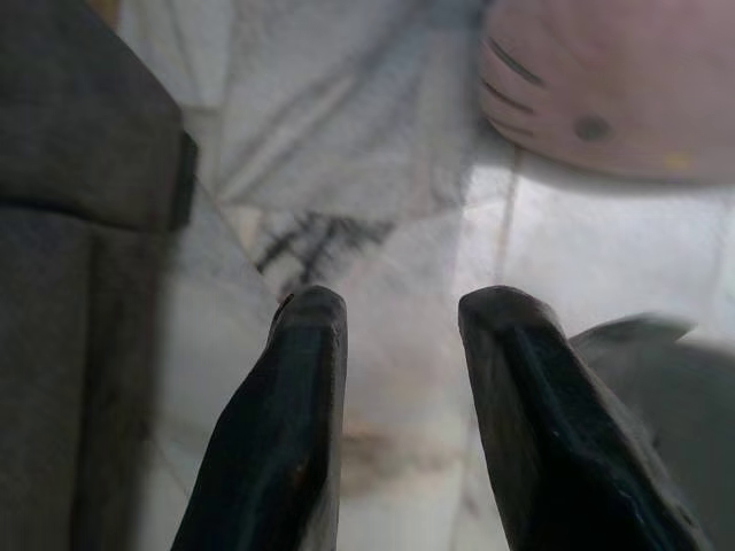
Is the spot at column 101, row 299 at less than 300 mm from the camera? nope
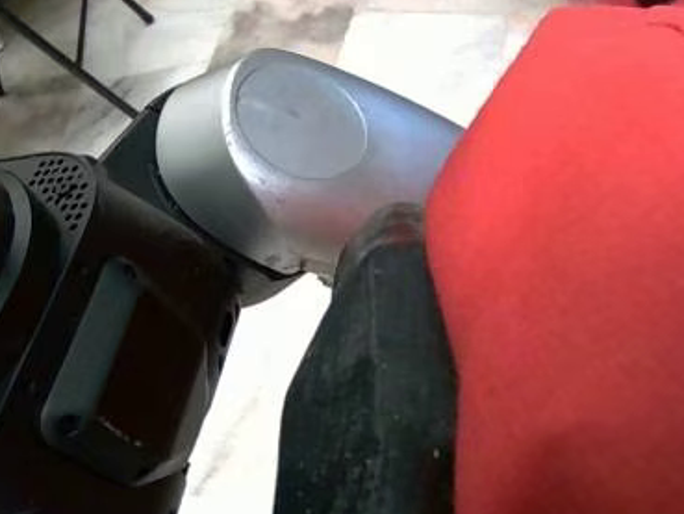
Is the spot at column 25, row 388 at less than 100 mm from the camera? nope
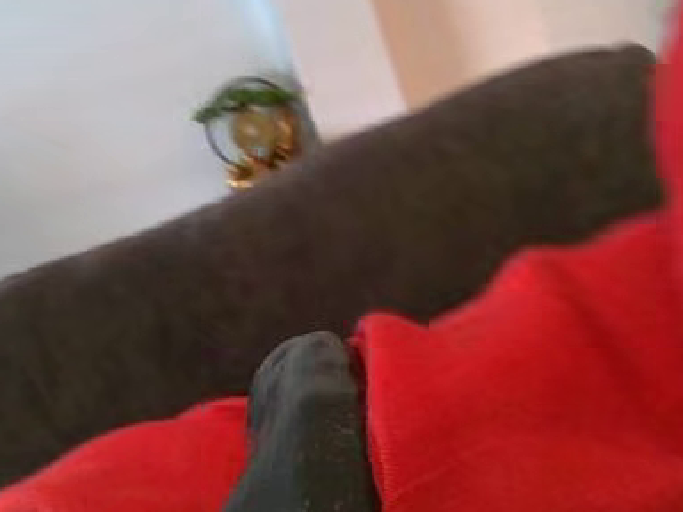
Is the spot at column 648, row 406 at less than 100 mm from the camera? yep
